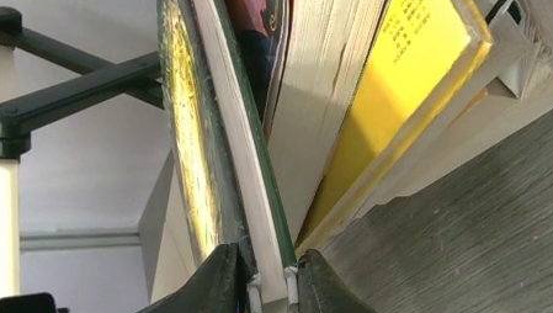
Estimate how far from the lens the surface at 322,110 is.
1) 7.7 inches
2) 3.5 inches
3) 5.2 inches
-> 1) 7.7 inches
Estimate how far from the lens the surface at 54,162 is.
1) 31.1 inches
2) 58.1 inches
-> 1) 31.1 inches
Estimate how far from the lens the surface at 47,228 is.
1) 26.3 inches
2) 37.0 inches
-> 2) 37.0 inches
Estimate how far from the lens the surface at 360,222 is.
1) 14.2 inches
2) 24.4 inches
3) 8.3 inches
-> 1) 14.2 inches
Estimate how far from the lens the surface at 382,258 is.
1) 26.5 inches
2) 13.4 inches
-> 2) 13.4 inches
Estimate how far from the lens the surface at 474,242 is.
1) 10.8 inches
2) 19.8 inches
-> 1) 10.8 inches
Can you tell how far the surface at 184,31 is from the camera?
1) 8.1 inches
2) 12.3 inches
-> 1) 8.1 inches
